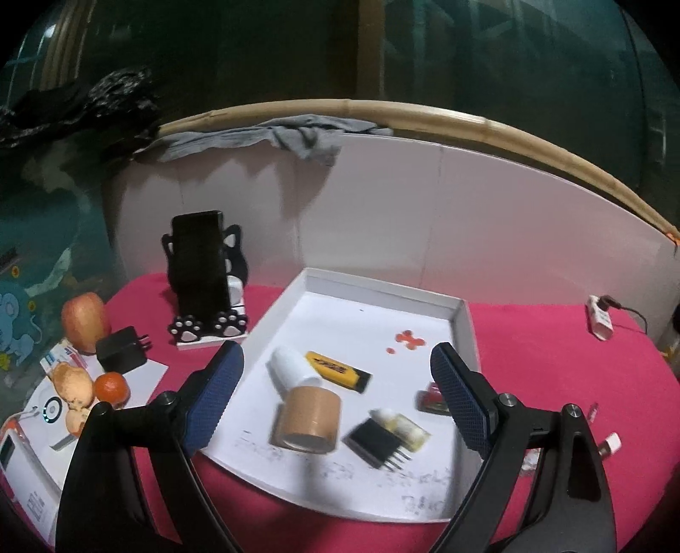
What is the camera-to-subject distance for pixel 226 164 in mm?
330

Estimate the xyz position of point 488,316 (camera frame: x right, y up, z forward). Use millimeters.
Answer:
(254, -62, 382)

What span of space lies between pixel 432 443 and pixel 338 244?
28.8 cm

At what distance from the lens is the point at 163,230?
38.3 cm

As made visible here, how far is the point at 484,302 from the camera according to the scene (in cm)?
41.2

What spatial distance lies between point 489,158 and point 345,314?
0.31 meters

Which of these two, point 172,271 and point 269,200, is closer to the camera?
point 172,271

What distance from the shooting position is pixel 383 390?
0.27m

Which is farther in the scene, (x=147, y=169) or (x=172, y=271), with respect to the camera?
(x=147, y=169)

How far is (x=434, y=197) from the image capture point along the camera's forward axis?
13.30 inches

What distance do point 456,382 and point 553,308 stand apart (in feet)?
1.66

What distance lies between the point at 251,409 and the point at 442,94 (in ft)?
1.98

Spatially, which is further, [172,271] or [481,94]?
[481,94]

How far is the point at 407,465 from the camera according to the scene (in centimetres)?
18.9

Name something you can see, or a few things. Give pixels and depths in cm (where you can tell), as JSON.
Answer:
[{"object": "cat-shaped stand", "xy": [200, 272], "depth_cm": 30.5}, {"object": "apple", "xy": [83, 317]}, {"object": "white bottle", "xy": [291, 368], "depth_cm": 24.4}, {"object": "brown tape roll", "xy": [310, 419], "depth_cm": 18.6}, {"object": "small dropper bottle", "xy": [400, 426], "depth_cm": 20.9}, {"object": "black charger", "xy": [121, 349], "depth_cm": 22.7}]

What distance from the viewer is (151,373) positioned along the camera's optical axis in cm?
24.8

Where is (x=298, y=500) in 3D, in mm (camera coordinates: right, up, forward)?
(-31, -181, 157)

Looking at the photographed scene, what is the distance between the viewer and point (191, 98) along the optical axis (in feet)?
1.21
